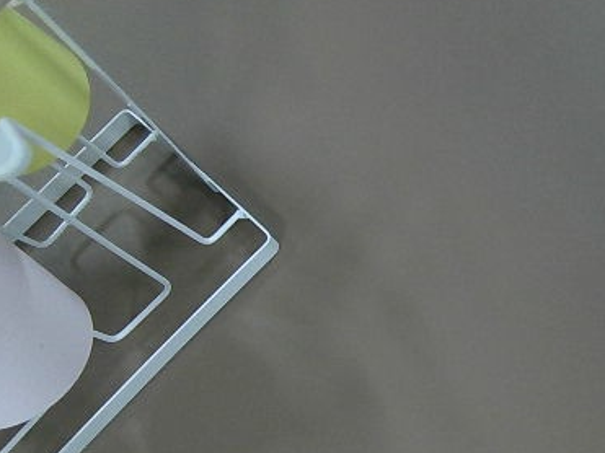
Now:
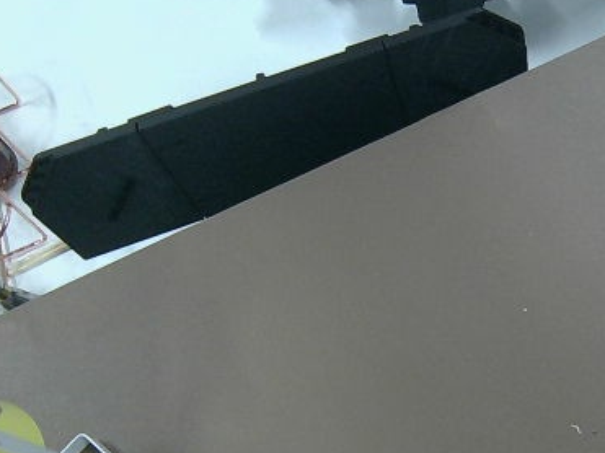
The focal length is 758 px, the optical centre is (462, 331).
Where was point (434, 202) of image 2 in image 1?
out of view
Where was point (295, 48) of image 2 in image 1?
out of view
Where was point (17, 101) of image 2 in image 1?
out of view
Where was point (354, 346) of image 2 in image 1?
[423, 29]
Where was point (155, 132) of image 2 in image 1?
out of view
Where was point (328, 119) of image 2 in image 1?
out of view
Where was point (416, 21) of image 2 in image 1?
out of view
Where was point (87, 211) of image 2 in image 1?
out of view
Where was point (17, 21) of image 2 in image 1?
out of view
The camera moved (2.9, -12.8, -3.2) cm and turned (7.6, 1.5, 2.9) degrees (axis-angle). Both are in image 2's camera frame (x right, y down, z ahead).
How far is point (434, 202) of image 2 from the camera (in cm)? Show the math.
Same point in image 1: out of view, so can't triangulate
Depth by eye ≈ 54.3 cm
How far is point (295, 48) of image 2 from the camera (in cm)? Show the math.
Same point in image 1: out of view, so can't triangulate
Depth by eye ≈ 75.0 cm
